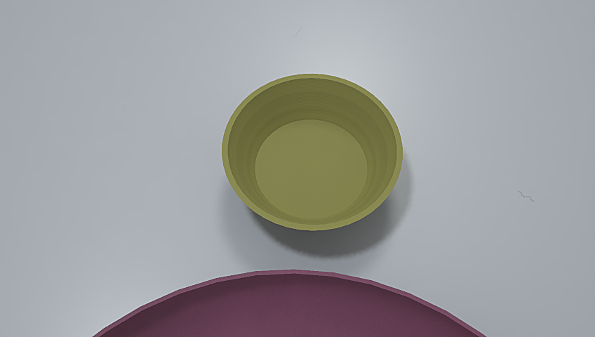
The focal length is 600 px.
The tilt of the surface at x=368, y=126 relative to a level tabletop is 60°.
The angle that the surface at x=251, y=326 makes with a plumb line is 60°.
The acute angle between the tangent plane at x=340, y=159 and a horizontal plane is 0°.
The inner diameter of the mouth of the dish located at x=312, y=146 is 7.1 cm.
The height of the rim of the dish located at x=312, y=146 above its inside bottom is 1.8 cm.
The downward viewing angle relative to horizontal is 62°.
